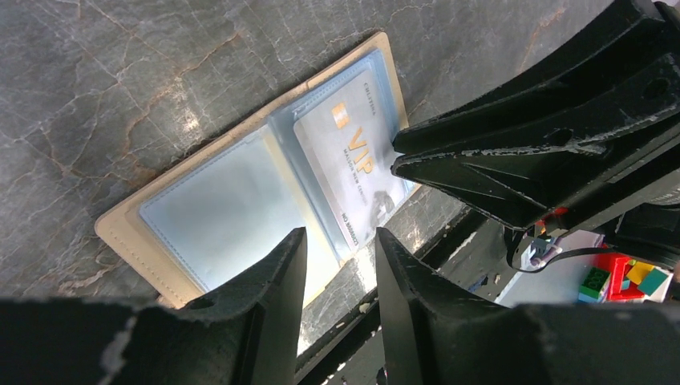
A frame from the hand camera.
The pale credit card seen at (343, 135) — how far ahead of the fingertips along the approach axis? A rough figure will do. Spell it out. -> Fifty-five millimetres
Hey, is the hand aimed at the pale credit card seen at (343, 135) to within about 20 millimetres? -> Yes
